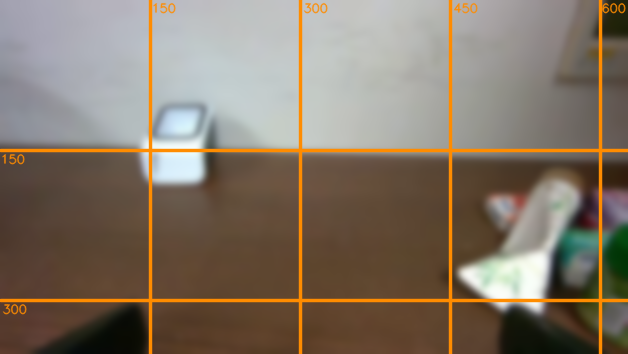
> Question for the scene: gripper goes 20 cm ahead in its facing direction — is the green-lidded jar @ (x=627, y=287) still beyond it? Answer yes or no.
no
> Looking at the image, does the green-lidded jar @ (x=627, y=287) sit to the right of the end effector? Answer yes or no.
yes
